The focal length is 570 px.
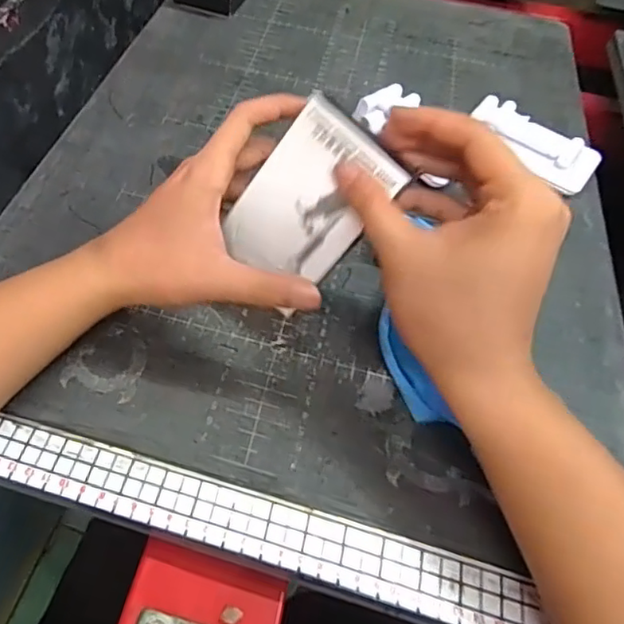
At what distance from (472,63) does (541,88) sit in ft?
0.238

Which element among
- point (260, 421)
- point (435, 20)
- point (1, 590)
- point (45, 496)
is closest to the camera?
point (45, 496)

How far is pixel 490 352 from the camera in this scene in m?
0.275

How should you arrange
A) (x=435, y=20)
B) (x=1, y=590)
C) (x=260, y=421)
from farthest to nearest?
(x=1, y=590) > (x=435, y=20) > (x=260, y=421)

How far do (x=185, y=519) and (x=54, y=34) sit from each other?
0.871m

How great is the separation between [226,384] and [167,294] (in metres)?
0.076

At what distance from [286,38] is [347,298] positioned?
0.330 metres

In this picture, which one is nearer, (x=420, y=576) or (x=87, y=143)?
(x=420, y=576)

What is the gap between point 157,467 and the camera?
32.1 centimetres

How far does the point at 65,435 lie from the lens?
1.048ft

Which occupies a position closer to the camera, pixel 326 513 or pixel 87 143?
pixel 326 513

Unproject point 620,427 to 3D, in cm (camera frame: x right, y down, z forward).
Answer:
(18.2, 6.7, 38.6)

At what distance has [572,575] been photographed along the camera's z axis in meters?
0.271

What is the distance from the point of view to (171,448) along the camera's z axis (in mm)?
328

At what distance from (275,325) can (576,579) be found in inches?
8.01

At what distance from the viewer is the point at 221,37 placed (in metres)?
0.564

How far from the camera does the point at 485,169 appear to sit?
0.274 m

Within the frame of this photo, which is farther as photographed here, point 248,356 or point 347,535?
point 248,356

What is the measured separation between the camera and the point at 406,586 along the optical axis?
0.314m

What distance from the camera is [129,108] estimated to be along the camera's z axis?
483mm

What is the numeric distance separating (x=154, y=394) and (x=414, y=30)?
1.651ft

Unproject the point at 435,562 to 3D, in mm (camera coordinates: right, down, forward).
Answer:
(60, 126, 322)

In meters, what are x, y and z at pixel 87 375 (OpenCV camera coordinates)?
(-0.139, 0.038, 0.341)
